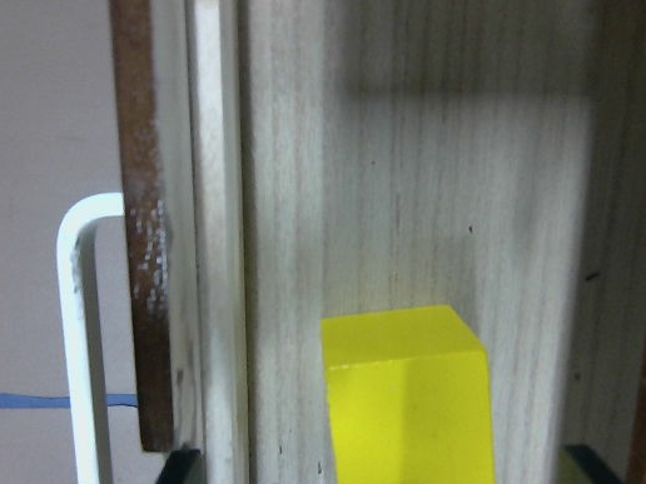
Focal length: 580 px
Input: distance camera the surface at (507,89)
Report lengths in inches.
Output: Depth: 8.0 in.
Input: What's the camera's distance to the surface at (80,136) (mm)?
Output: About 322 mm from the camera.
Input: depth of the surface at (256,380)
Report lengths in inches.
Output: About 8.6 in.
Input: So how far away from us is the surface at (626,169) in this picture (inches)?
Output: Somewhere near 8.3 in.
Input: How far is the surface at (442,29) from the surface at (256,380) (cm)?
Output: About 14.3 cm apart.
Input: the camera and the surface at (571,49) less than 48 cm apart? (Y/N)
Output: Y
